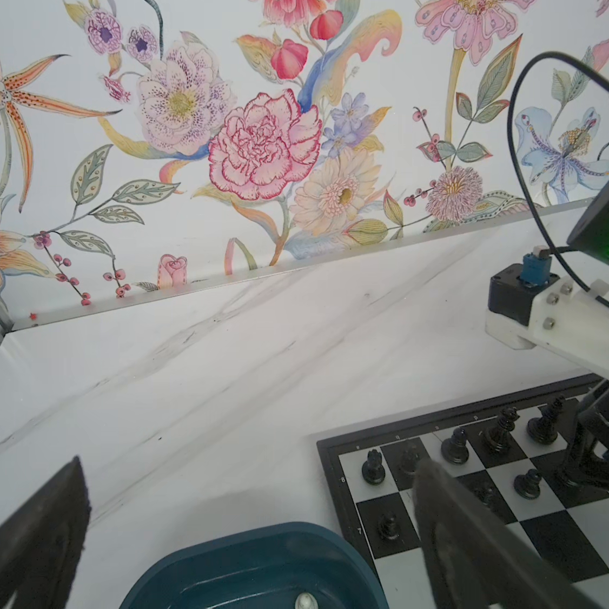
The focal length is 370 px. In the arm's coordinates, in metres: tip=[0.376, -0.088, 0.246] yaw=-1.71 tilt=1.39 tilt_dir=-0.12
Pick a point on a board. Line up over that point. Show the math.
Board: pixel (597, 533)
Spot straight below the gripper: below the picture
Error right in the picture: about 0.211 m
Error up in the picture: about 0.050 m
Picture right, in the arm's axes = (cos(yaw), sin(yaw)) = (cos(-1.71), sin(-1.71)) = (-0.139, -0.990)
Picture up, in the arm's axes = (-sin(yaw), cos(yaw)) = (0.990, -0.139)
Move = error right * picture right + error up * picture up = 0.211 * (-0.139, -0.990) + 0.050 * (0.990, -0.139) = (0.020, -0.216) m
Goal = tip + move = (0.376, -0.088) + (0.020, -0.216) = (0.396, -0.304) m
Distance to move = sqrt(0.020^2 + (-0.216)^2) = 0.217 m
Lined up already (within 0.02 m)? 0.217 >= 0.02, so no
